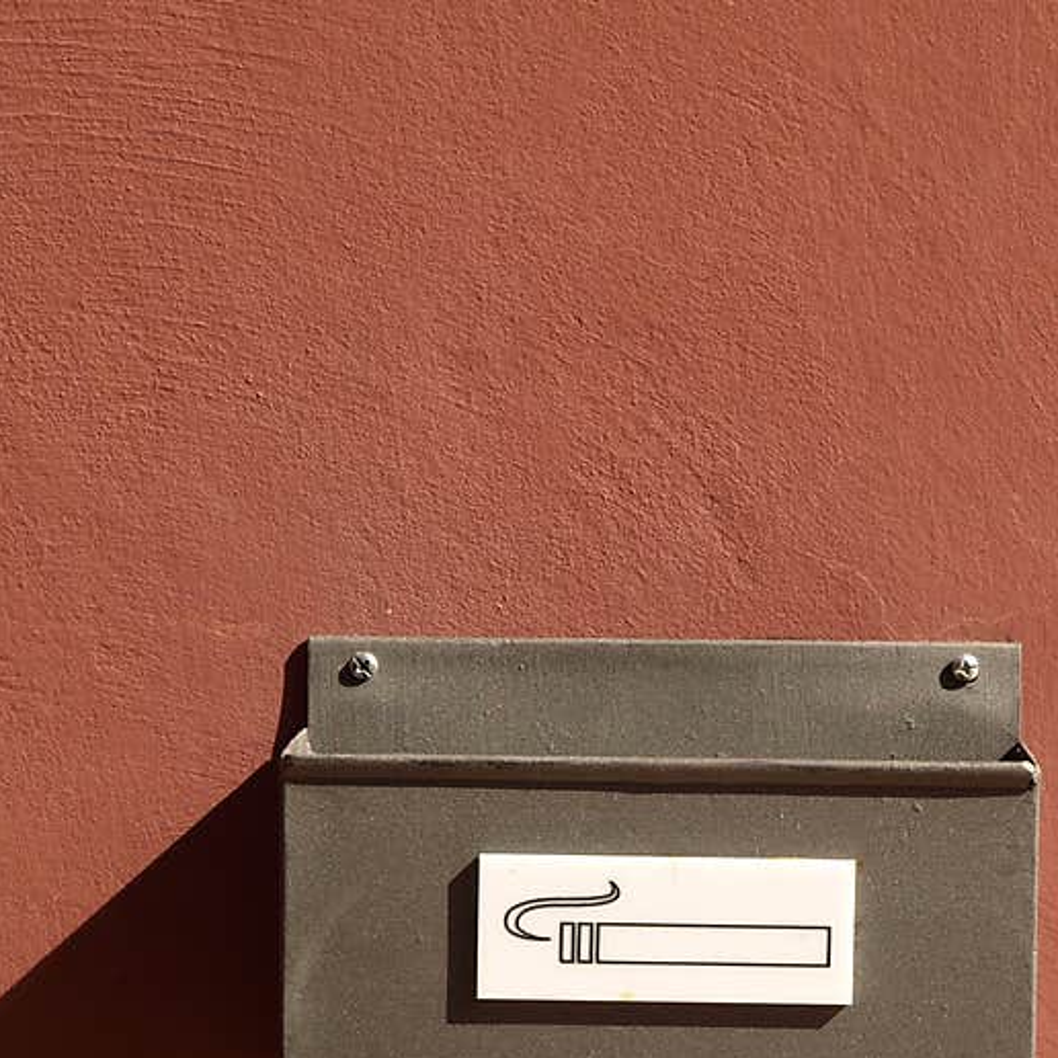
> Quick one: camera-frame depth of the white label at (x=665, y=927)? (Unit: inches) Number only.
26.0
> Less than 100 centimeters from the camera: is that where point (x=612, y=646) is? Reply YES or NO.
YES.
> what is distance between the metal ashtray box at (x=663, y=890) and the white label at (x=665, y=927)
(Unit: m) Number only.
0.010
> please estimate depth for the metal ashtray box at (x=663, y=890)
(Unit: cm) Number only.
66.1
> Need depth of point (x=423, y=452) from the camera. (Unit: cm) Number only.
72.1
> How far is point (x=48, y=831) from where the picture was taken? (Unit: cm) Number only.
72.4
